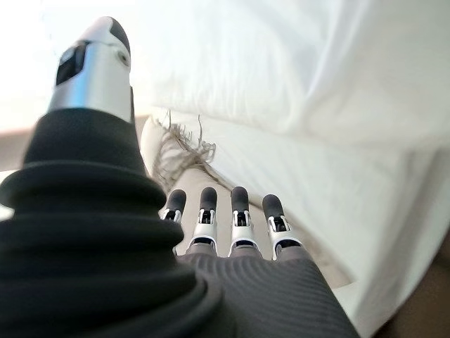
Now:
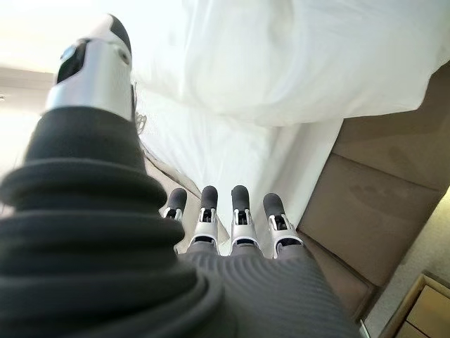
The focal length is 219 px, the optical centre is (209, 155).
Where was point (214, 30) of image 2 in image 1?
[336, 59]
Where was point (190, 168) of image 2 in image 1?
[284, 198]
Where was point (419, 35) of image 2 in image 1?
out of view
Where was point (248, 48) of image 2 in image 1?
[394, 69]
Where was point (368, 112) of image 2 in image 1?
out of view
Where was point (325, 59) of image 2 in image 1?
out of view
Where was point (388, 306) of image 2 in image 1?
out of view
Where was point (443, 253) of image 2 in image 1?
out of view
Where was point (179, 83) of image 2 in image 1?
[274, 118]
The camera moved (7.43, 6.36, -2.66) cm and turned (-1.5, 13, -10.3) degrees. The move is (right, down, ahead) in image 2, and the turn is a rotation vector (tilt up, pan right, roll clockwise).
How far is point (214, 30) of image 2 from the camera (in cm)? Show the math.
In image 1: (336, 59)
Lens distortion: too large to triangulate
Depth by eye ≈ 24.8 cm
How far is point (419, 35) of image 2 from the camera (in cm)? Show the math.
In image 1: out of view, so can't triangulate
Depth by eye ≈ 20.1 cm
